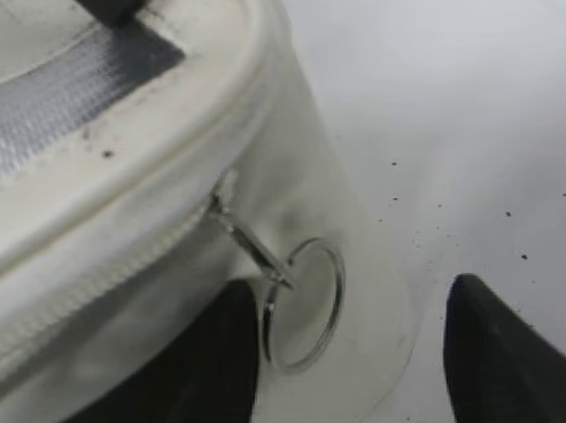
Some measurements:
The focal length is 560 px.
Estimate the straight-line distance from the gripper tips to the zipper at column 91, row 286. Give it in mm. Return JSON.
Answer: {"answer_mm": 57}
